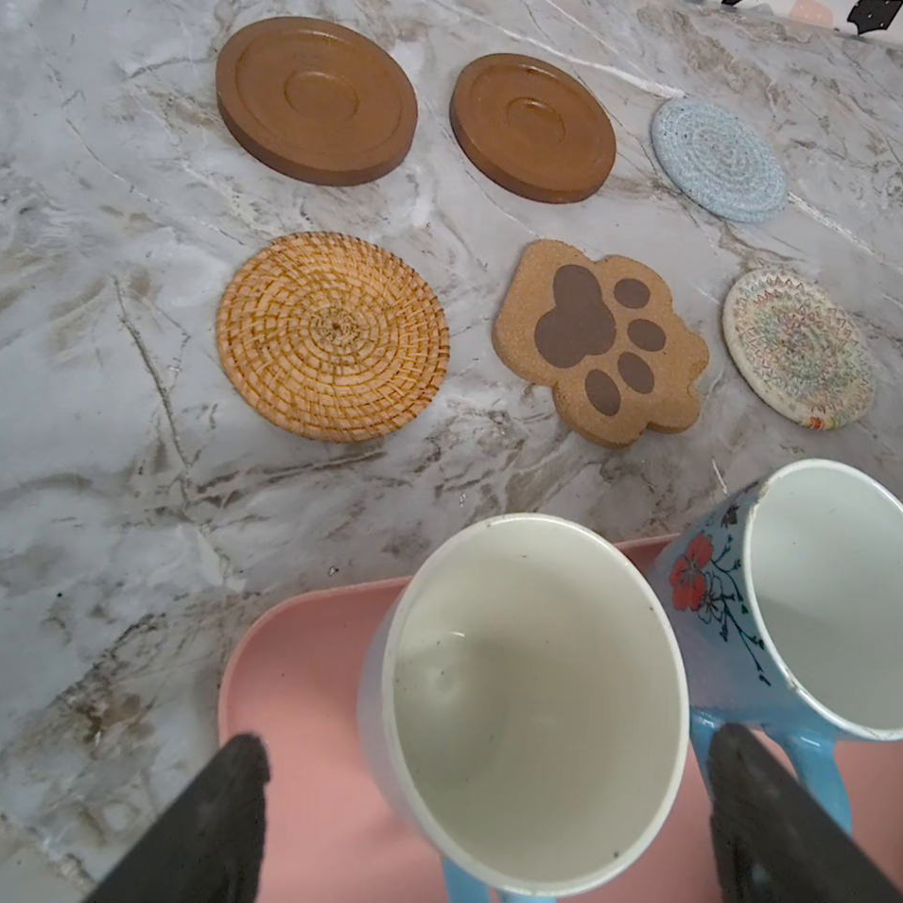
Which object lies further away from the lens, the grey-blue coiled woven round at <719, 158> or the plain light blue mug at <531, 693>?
The grey-blue coiled woven round.
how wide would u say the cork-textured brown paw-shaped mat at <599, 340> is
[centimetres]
Around 12.4 centimetres.
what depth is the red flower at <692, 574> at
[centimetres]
Around 21.4 centimetres.
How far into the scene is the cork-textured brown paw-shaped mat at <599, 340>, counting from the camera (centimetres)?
Around 34.3 centimetres.
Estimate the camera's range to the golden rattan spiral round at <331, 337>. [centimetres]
Around 29.6 centimetres.
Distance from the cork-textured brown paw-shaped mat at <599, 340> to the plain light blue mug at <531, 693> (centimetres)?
Around 17.6 centimetres.
